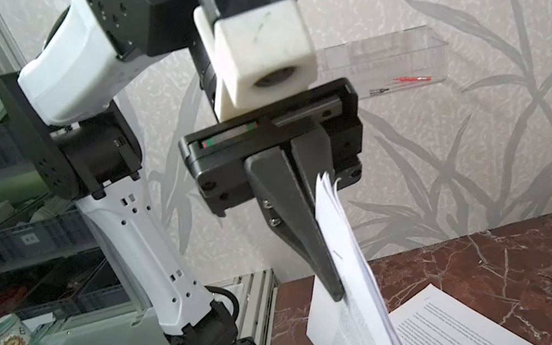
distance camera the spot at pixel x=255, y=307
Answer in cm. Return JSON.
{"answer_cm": 76.2}
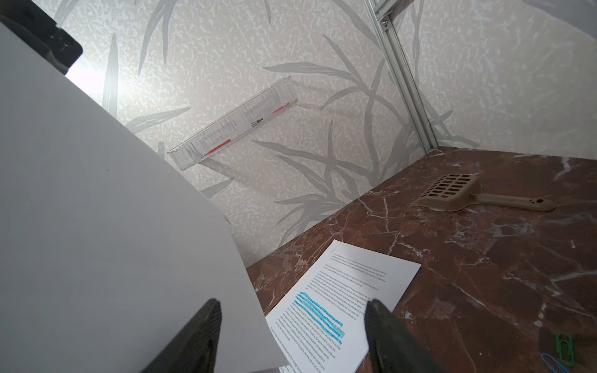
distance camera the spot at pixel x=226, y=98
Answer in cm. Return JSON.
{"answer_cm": 62.3}
